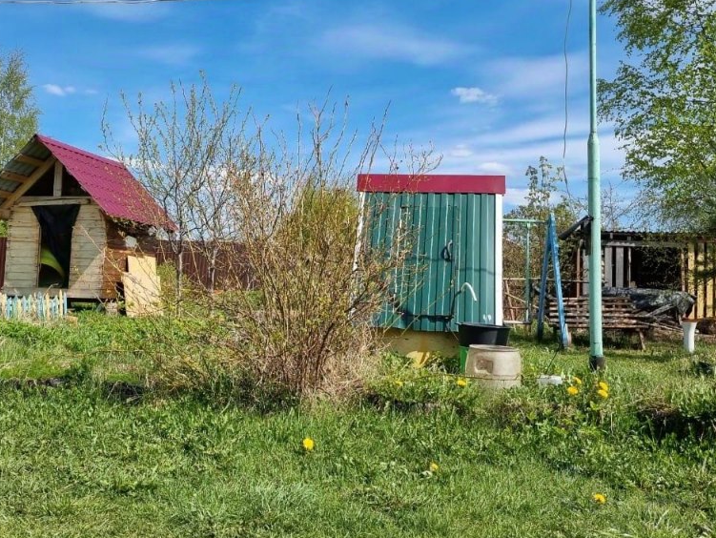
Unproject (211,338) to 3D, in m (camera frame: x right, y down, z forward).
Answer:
(-1.22, 0.57, 5.52)

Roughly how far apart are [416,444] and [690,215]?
1047cm

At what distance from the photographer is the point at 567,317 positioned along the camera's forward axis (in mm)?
11698

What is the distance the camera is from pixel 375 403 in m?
5.41

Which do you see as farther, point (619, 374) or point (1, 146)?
point (1, 146)

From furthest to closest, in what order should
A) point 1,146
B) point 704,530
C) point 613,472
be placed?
1. point 1,146
2. point 613,472
3. point 704,530

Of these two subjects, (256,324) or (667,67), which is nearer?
(256,324)

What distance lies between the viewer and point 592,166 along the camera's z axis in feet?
27.1

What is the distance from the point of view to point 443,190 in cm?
879

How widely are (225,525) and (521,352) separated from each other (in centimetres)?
695

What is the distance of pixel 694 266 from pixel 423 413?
1096cm

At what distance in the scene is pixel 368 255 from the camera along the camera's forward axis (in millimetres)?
5580

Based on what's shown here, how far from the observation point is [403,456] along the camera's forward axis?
4.41 metres

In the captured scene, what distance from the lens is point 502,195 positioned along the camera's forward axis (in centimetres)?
878

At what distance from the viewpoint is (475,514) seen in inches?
141

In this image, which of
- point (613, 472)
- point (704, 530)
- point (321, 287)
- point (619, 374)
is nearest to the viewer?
point (704, 530)

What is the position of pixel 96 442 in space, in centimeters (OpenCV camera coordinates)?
(-177, 117, 452)

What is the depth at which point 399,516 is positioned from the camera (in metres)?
3.51

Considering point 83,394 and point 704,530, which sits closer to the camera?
point 704,530

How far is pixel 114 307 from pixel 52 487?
9.22 meters

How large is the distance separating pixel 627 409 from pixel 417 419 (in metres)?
1.53

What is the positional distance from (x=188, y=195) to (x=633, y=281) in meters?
12.9

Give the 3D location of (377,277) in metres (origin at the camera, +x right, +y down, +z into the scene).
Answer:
(0.15, 0.06, 5.48)
